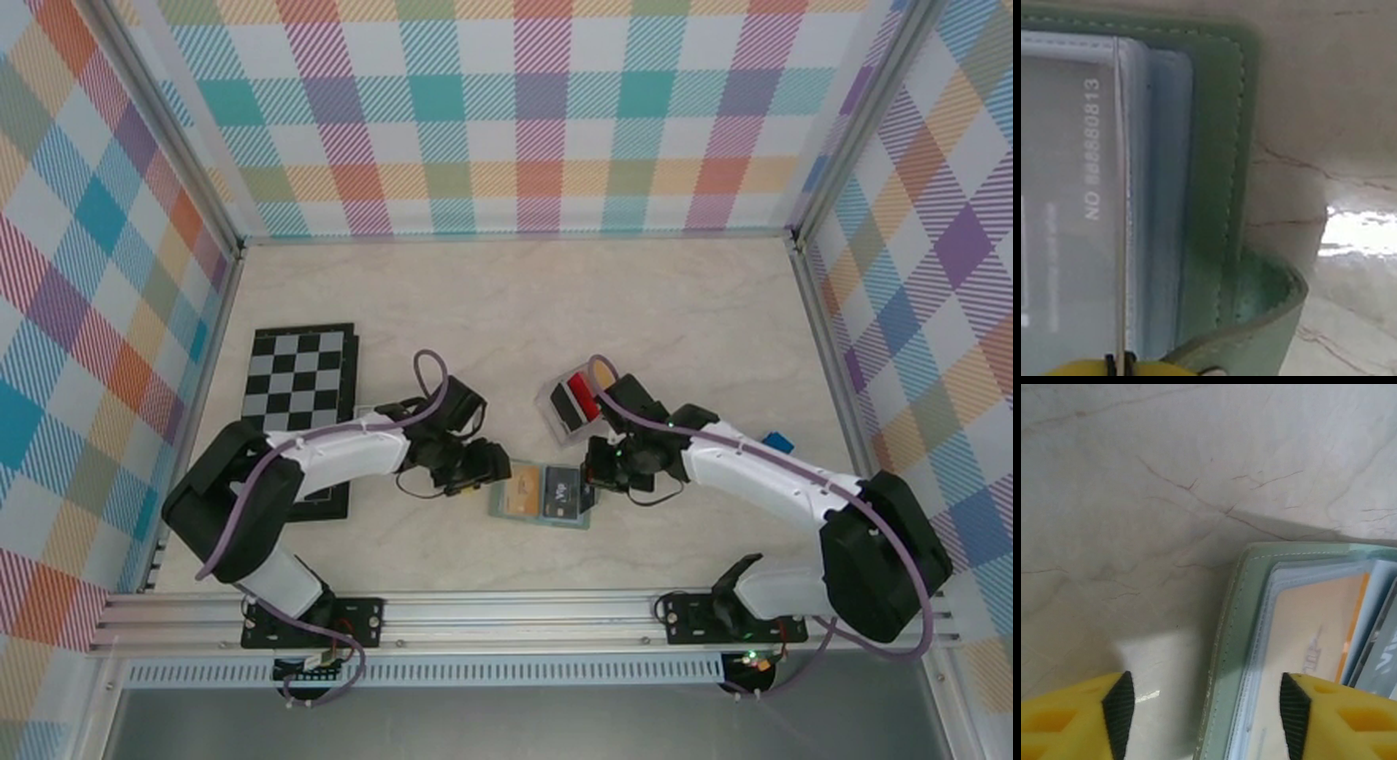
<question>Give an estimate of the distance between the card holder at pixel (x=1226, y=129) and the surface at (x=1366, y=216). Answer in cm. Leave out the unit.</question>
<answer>2.9</answer>
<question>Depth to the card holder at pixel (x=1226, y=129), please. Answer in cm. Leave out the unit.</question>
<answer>13.1</answer>
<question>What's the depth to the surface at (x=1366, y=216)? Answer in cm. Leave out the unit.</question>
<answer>13.3</answer>
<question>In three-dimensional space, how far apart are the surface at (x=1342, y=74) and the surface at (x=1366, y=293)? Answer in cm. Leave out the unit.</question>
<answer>4.1</answer>
